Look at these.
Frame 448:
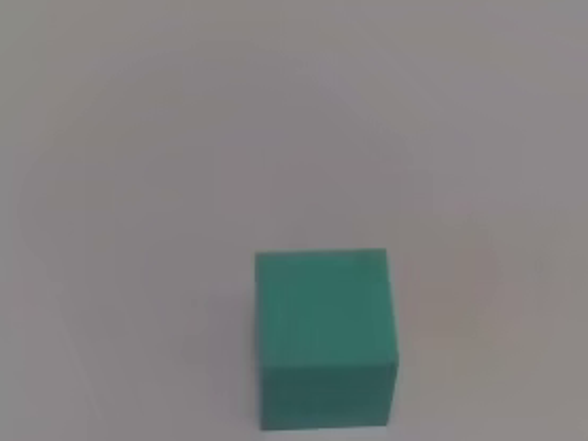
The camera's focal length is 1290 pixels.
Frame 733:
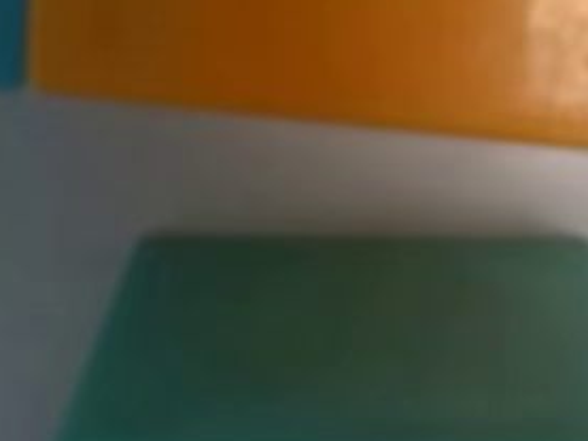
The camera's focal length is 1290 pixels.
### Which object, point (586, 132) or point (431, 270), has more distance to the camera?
Point (431, 270).

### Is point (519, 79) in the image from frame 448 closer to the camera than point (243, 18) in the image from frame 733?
No.

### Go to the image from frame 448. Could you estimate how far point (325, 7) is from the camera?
About 0.458 m.

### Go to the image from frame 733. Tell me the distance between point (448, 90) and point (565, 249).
About 0.039 m.

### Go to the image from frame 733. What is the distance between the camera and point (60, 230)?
About 0.109 m.

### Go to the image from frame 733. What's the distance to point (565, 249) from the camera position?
About 0.108 m.

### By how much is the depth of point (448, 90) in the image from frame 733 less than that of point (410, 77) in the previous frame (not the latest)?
0.366 m.

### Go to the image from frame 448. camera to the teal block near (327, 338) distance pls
About 0.330 m.

